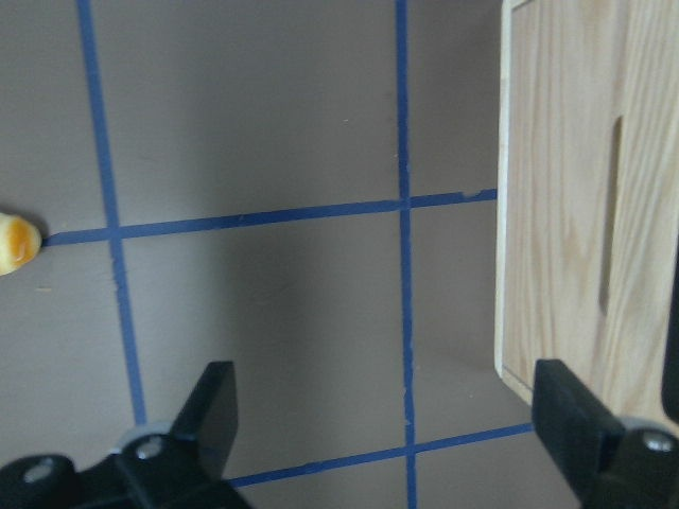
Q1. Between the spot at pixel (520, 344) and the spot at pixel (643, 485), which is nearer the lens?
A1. the spot at pixel (643, 485)

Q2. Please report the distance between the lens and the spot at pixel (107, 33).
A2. approx. 364mm

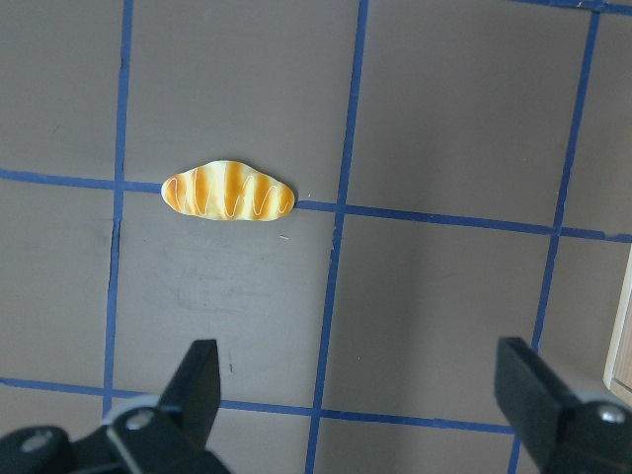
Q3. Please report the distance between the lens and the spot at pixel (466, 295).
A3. approx. 516mm

